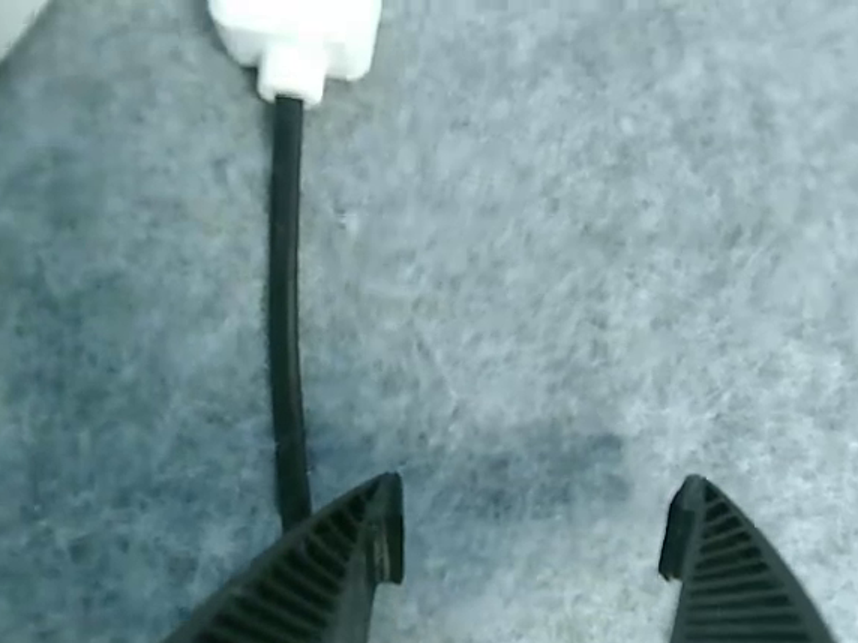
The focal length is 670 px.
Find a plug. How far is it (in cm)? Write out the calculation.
Position in the image: (300, 44)
Endpoints: (230, 53), (372, 53)
Size in the image = 372 - 230 = 142 px
Real size: about 2.7 cm
Distance from the camera = focal length * real size / size in the image = 670 * 2.7 / 142 = 12.7 cm
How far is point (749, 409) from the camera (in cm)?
13.6
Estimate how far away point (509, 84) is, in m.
0.137
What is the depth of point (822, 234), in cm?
14.0
